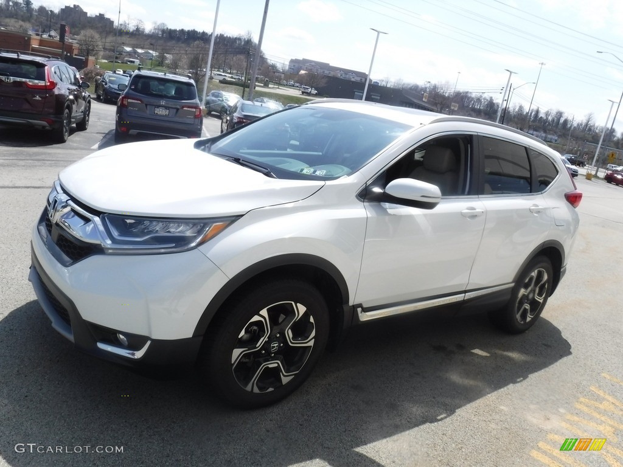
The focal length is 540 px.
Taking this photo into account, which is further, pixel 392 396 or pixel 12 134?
pixel 12 134

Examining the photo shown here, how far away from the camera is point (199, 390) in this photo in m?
3.25

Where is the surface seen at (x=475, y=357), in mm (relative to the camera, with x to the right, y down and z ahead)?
(1329, 1009, 4410)

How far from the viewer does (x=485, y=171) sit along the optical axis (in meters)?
4.12

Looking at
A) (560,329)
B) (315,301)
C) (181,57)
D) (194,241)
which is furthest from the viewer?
(181,57)

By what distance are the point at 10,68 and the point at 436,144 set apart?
9563 millimetres

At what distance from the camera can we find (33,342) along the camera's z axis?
3.41m

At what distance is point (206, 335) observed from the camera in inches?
109

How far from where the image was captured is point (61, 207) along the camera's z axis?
297 cm

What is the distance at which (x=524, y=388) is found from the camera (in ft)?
13.2

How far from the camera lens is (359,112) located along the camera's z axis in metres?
4.11

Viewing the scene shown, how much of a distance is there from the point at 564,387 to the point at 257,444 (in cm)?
257

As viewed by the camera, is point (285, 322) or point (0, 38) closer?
point (285, 322)

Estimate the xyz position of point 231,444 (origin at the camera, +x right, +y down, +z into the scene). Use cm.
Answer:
(-41, 109, 280)

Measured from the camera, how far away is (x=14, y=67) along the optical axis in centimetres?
1032

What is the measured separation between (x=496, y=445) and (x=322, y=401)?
107 cm

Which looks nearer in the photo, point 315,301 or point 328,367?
point 315,301

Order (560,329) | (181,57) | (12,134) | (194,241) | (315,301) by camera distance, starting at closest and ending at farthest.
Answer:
1. (194,241)
2. (315,301)
3. (560,329)
4. (12,134)
5. (181,57)

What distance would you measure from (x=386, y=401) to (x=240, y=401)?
3.34 feet

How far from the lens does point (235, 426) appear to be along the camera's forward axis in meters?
2.95

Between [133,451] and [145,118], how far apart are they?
9.91 metres

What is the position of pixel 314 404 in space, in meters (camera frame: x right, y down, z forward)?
(0.02, 1.04, 3.31)

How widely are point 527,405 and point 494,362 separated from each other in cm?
63
